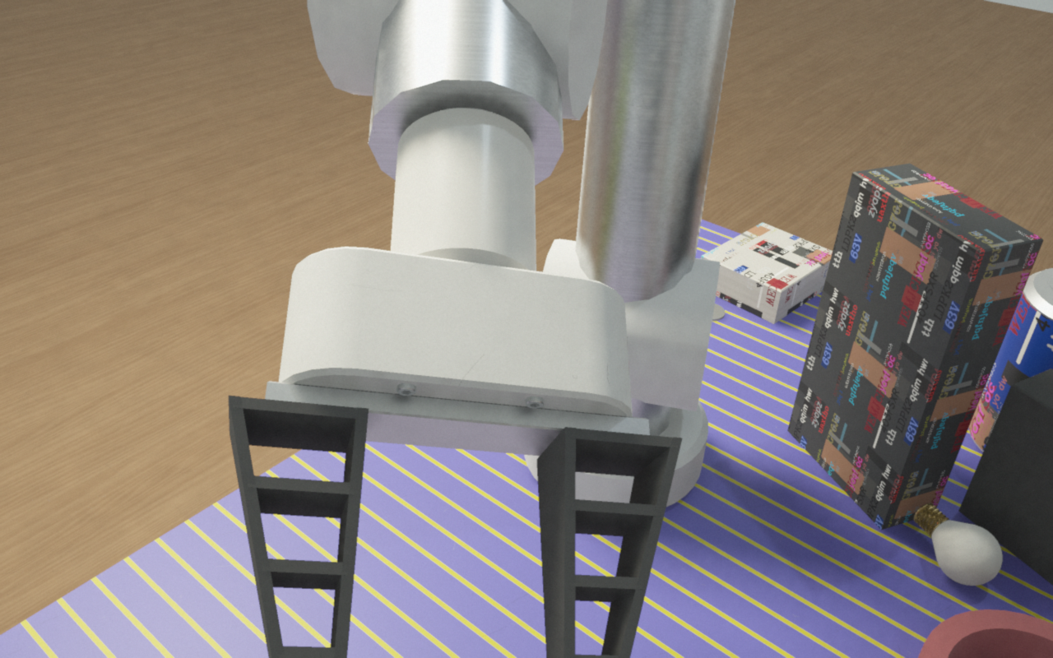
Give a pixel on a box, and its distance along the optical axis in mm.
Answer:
(769, 271), 671 mm

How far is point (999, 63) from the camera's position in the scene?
11.775ft

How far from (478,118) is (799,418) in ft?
1.165

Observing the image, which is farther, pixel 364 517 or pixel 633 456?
pixel 364 517

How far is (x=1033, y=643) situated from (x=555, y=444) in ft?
1.005

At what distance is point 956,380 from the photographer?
0.445 m

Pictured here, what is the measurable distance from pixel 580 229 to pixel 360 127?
251.7 centimetres

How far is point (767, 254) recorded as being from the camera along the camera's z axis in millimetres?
693

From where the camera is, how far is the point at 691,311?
443 millimetres

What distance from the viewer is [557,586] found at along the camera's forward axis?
0.229 meters

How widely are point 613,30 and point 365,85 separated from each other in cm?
13.6

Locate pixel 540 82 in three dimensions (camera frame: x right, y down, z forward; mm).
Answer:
(4, -76, 276)

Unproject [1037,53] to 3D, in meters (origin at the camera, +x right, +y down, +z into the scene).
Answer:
(2.118, -1.143, 3.726)

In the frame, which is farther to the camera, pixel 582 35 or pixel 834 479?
pixel 834 479

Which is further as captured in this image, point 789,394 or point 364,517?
point 789,394

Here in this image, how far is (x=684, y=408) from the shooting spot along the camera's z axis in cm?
47.6

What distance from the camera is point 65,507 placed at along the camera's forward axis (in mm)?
1464

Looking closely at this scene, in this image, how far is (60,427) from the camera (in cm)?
162.5
